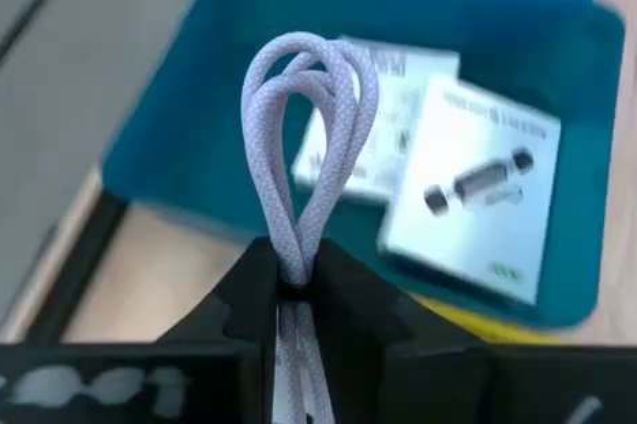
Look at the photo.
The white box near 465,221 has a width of 83 mm.
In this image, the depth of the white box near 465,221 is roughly 239 mm.
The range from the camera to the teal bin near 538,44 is 275 mm.
